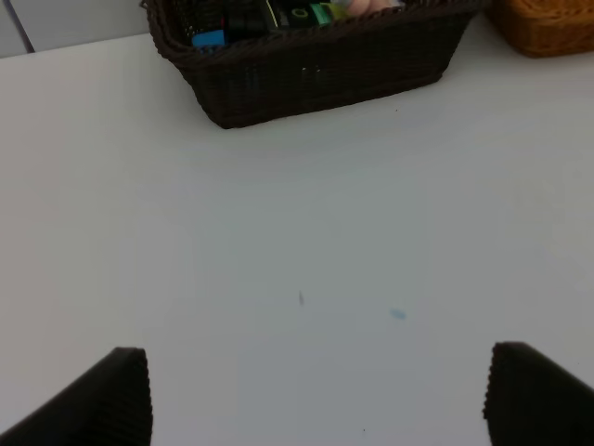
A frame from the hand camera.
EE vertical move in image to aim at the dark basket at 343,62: up
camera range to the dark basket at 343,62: 47.9 centimeters
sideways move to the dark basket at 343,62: right: 3.4 centimeters
